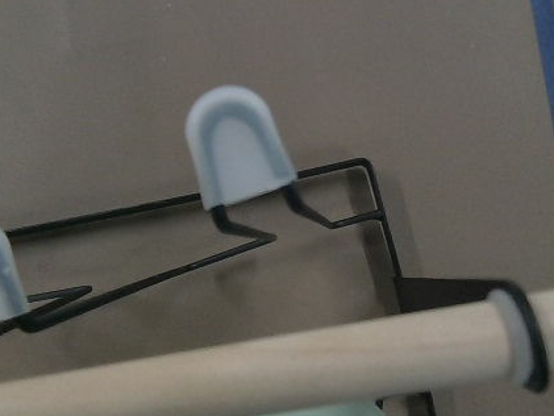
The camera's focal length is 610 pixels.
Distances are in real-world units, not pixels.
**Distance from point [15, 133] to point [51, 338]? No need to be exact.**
10 centimetres.

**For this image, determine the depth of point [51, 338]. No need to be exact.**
29 centimetres.

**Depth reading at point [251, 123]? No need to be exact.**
13 centimetres.

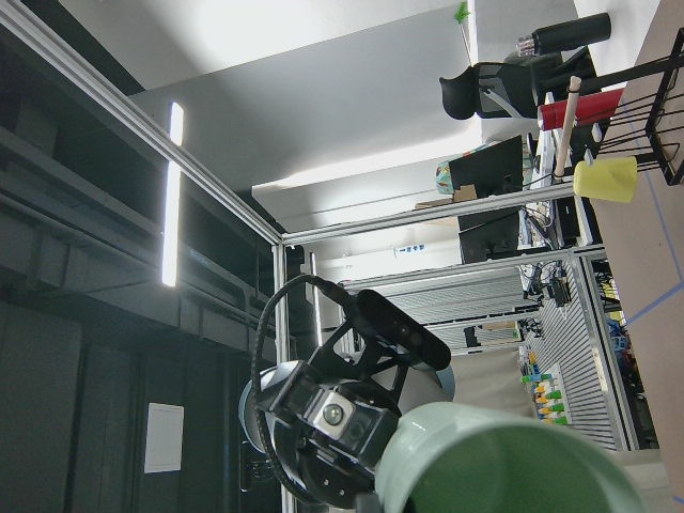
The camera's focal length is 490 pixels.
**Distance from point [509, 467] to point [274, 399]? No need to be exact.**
12 centimetres.

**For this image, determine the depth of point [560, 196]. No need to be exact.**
140 centimetres.

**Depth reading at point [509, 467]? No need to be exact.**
22 centimetres.

